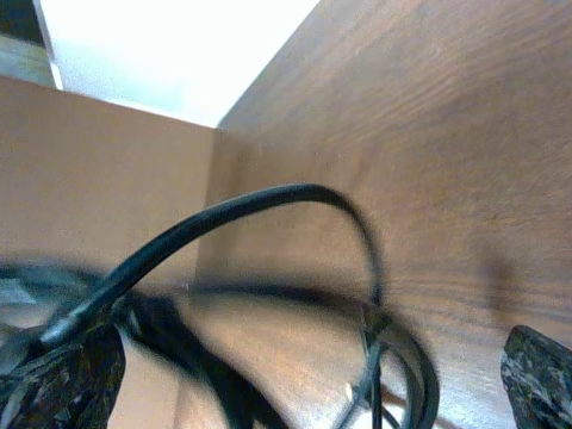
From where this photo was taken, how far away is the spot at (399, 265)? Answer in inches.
Roughly 11.7 inches from the viewpoint.
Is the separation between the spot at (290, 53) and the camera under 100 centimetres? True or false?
true
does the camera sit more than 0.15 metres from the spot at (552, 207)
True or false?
true
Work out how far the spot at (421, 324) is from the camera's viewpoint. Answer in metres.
Around 0.266 metres.
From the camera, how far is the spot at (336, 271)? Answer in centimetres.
37.9 centimetres.
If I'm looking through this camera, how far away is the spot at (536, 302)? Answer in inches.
About 7.6 inches from the camera.
